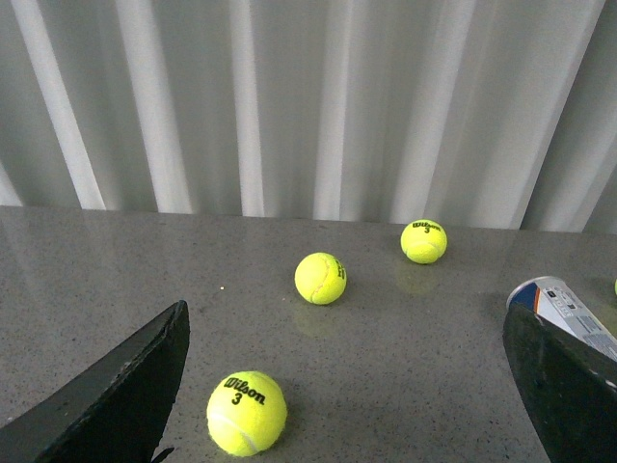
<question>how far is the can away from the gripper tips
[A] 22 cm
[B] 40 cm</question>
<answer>B</answer>
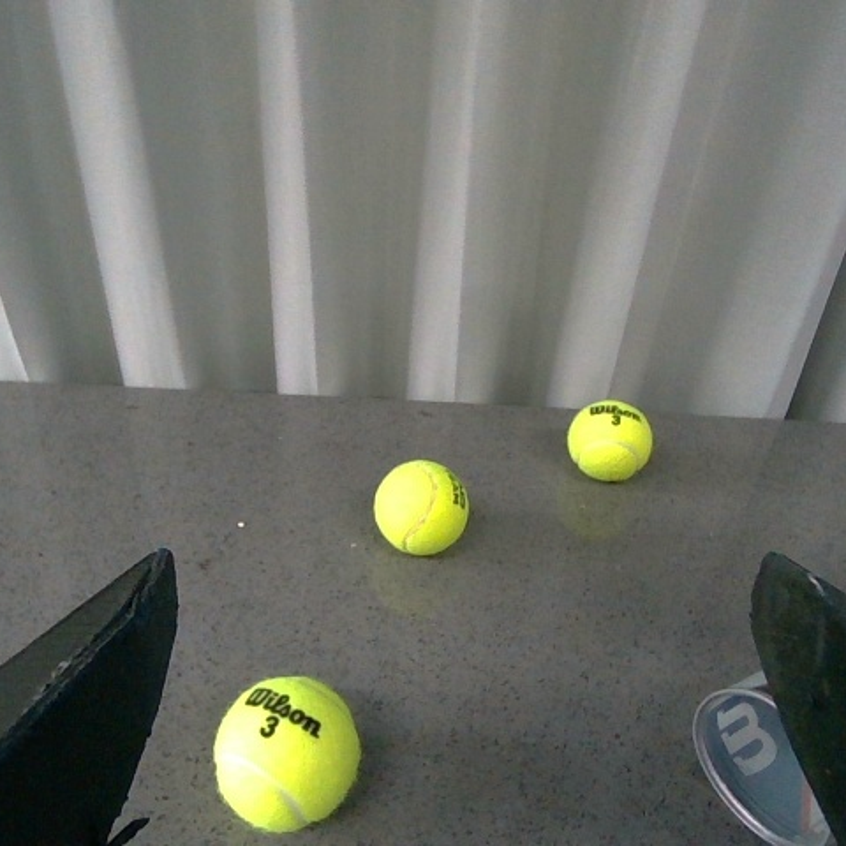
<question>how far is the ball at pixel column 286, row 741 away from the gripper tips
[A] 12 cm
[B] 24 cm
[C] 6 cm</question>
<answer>B</answer>
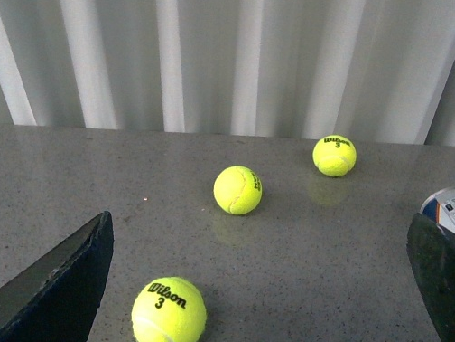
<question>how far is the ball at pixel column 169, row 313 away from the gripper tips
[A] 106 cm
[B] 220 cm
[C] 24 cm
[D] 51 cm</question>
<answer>C</answer>
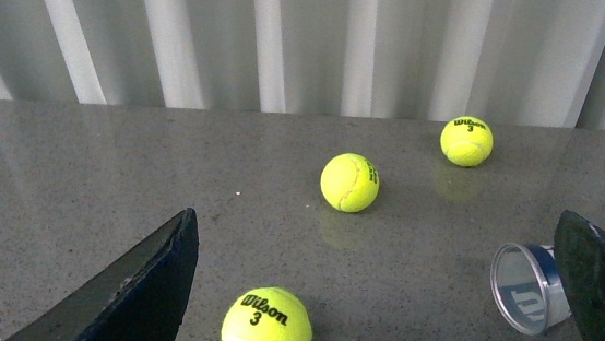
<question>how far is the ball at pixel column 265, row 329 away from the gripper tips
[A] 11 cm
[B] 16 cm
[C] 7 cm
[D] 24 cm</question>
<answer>D</answer>
